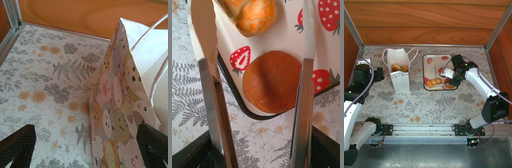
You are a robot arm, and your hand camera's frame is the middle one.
What planar nudge makes the fingers point straight at the croissant at (250, 14), in centimetres?
1.0 cm left; 7.4 cm up

Which direction, left or right, aligns the end effector with the round brown bun at (271, 85)?
Right

How far past the fingertips, in the pointing direction, is the croissant at (250, 14), in centimetres?
10.3 cm

Tool tip moves 4 cm along its heading. Still short of the round brown bun at (271, 85) afterwards? True or false?
True

